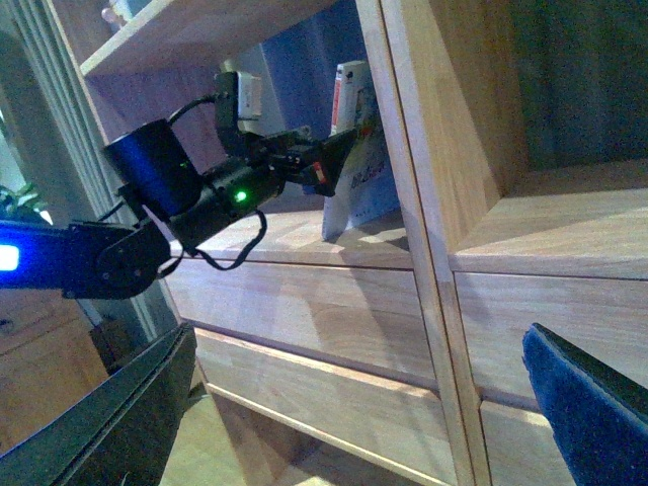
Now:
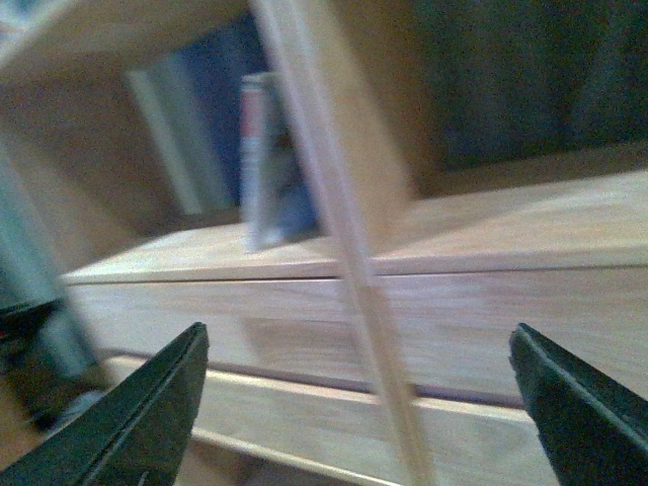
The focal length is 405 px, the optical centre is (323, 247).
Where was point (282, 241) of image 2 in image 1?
[357, 230]
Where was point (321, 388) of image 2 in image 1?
[383, 379]
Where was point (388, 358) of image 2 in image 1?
[456, 357]
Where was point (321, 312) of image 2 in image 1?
[391, 303]
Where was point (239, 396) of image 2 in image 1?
[301, 377]
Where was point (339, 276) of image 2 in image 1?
[414, 269]
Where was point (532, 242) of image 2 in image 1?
[631, 250]
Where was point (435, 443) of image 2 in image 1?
[498, 450]
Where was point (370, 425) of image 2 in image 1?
[430, 422]
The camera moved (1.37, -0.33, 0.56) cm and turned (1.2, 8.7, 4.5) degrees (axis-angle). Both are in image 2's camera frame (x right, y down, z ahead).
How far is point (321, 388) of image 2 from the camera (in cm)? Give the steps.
Match in image 1: (383, 379)
Lens distortion: small
With the camera's turn undone = (383, 379) rotated by (-1.2, -8.7, -4.5) degrees = (332, 384)
Disparity in x = 332 - 321 = 11 px
Pixels from centre = 332 - 323 = 9 px
Depth = (focal length × move right - pixels from centre × move ahead) / disparity = (405 × 1.37 - 9 × 0.56) / 11 = (554.85 - 5.04) / 11 = 549.81 / 11 = 50.0 cm
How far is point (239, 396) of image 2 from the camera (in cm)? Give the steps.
Match in image 1: (301, 377)
Lens distortion: small
With the camera's turn undone = (301, 377) rotated by (-1.2, -8.7, -4.5) degrees = (249, 393)
Disparity in x = 249 - 239 = 10 px
Pixels from centre = 249 - 323 = -74 px
Depth = (focal length × move right - pixels from centre × move ahead) / disparity = (405 × 1.37 - (-74) × 0.56) / 10 = (554.85 - (-41.44)) / 10 = 596.29 / 10 = 59.6 cm
